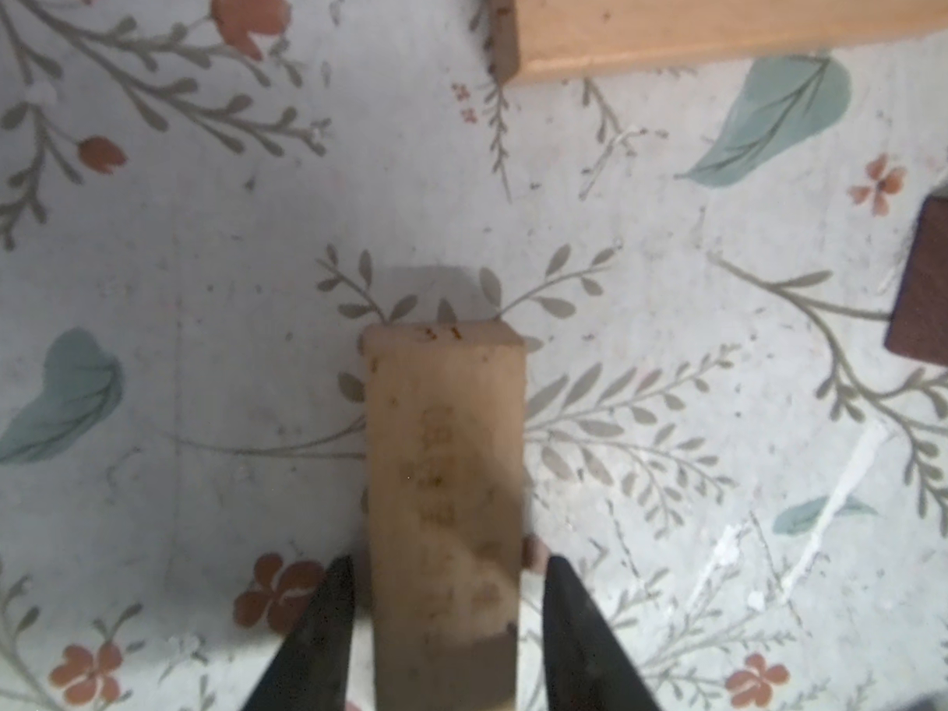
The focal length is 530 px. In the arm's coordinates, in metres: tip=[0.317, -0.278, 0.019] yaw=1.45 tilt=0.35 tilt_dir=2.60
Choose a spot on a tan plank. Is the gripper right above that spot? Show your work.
Tan plank: pixel (442, 469)
Spot straight below the gripper: (442, 593)
Error right in the image: about -0.001 m
Error up in the image: about 0.026 m
Image right, in the arm's axes = (cos(yaw), sin(yaw)) = (cos(1.45), sin(1.45)) = (0.121, 0.993)
Image up, in the arm's axes = (-sin(yaw), cos(yaw)) = (-0.993, 0.121)
Move = error right * image right + error up * image up = -0.001 * (0.121, 0.993) + 0.026 * (-0.993, 0.121) = (-0.026, 0.002) m
Goal = tip + move = (0.317, -0.278) + (-0.026, 0.002) = (0.291, -0.276) m
Length of the move = sqrt((-0.026)^2 + 0.002^2) = 0.026 m
Lined up (within 0.02 m)? 0.026 >= 0.02, so no
